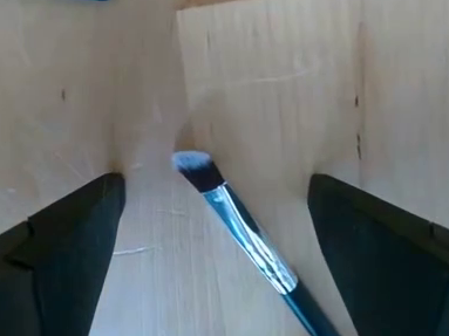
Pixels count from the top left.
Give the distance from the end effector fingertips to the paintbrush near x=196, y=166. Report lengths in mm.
roughly 11 mm
